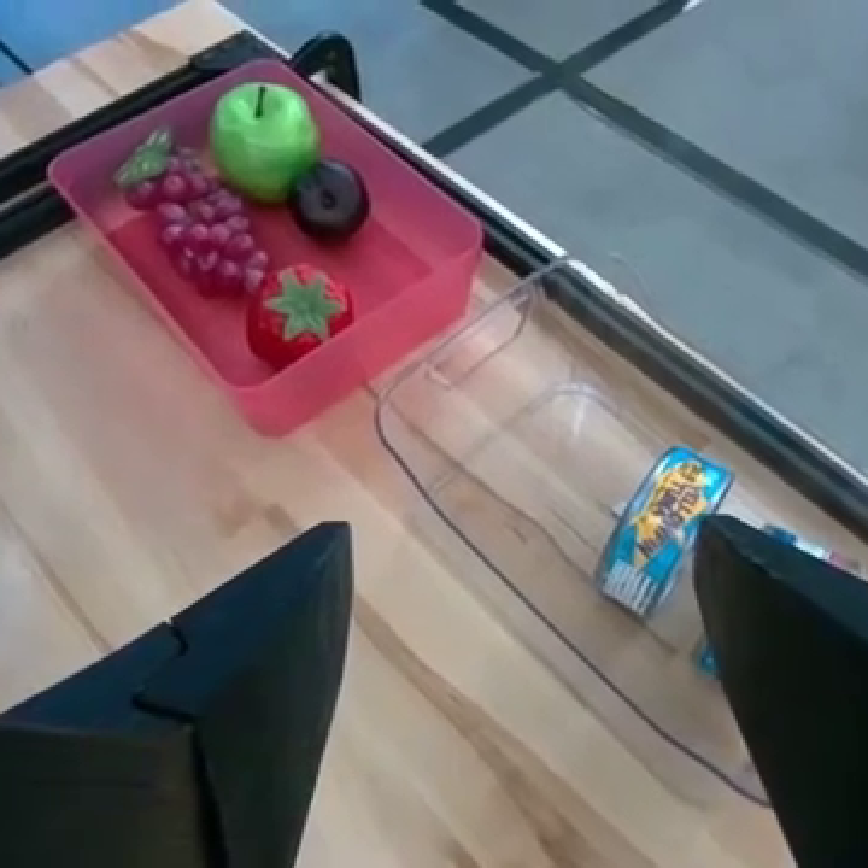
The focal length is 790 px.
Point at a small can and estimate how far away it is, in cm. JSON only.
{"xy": [666, 522], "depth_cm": 36.2}
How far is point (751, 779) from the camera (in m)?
0.383
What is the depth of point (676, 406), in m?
0.496
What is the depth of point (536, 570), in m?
0.442
